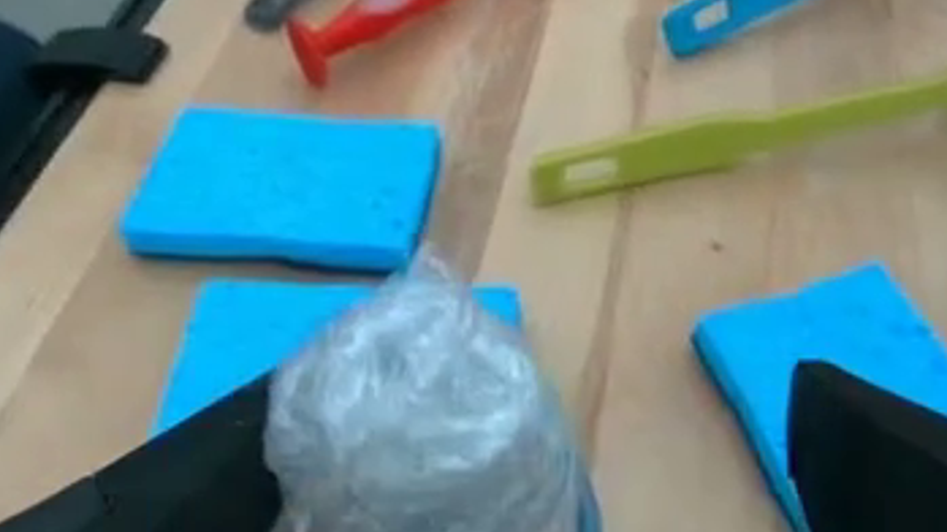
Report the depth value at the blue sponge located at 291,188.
310 mm
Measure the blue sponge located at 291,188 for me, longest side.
105 mm
